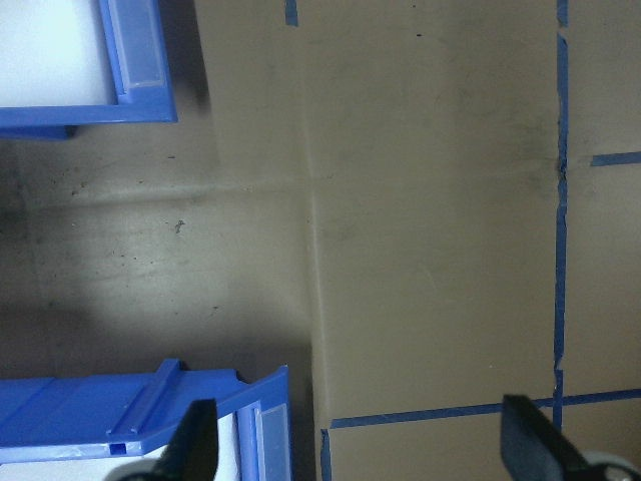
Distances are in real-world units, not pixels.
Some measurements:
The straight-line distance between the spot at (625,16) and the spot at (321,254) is 13 inches.
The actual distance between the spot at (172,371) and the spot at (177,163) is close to 7 inches.
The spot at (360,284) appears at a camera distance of 17 inches.
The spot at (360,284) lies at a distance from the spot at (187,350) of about 7 inches.
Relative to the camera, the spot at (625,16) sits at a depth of 16 inches.
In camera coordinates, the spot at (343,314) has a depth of 17 inches.
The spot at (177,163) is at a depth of 16 inches.
